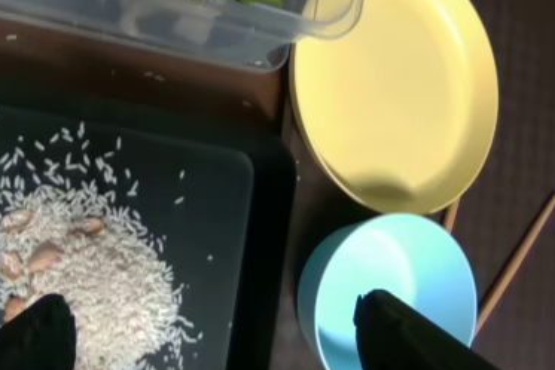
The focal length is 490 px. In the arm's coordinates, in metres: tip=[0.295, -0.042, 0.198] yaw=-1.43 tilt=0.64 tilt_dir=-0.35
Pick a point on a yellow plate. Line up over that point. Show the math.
Yellow plate: at (396, 80)
Where the gripper would land: (96, 234)
Error right in the picture: about 0.215 m
Error up in the picture: about 0.108 m
Picture right, in the arm's axes = (cos(yaw), sin(yaw)) = (cos(-1.43), sin(-1.43)) = (0.140, -0.990)
Picture up, in the arm's axes = (-sin(yaw), cos(yaw)) = (0.990, 0.140)
Move = error right * picture right + error up * picture up = 0.215 * (0.140, -0.990) + 0.108 * (0.990, 0.140) = (0.137, -0.198) m
Goal = tip + move = (0.295, -0.042) + (0.137, -0.198) = (0.432, -0.240) m
Distance to move = sqrt(0.137^2 + (-0.198)^2) = 0.241 m
Lined up before the move (within 0.02 m)? 0.241 >= 0.02, so no
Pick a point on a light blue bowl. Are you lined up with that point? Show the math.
Light blue bowl: at (393, 254)
Where the gripper would land: (96, 234)
Error right in the picture: about 0.202 m
Error up in the picture: about -0.017 m
Picture right, in the arm's axes = (cos(yaw), sin(yaw)) = (cos(-1.43), sin(-1.43)) = (0.140, -0.990)
Picture up, in the arm's axes = (-sin(yaw), cos(yaw)) = (0.990, 0.140)
Move = error right * picture right + error up * picture up = 0.202 * (0.140, -0.990) + (-0.017) * (0.990, 0.140) = (0.011, -0.202) m
Goal = tip + move = (0.295, -0.042) + (0.011, -0.202) = (0.306, -0.244) m
Distance to move = sqrt(0.011^2 + (-0.202)^2) = 0.202 m
Lined up (within 0.02 m)? 0.202 >= 0.02, so no
